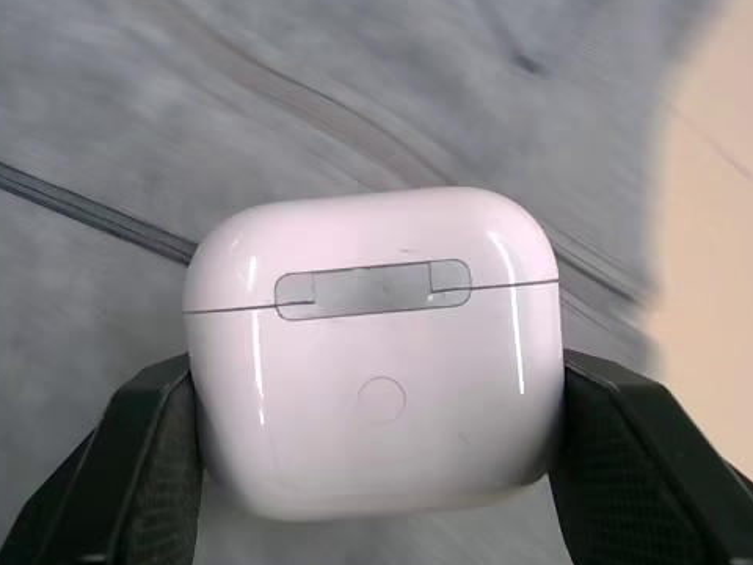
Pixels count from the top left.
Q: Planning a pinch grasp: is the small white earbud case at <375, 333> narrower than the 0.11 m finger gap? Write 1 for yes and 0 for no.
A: 1
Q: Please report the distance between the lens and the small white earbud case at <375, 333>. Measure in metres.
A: About 0.083 m.
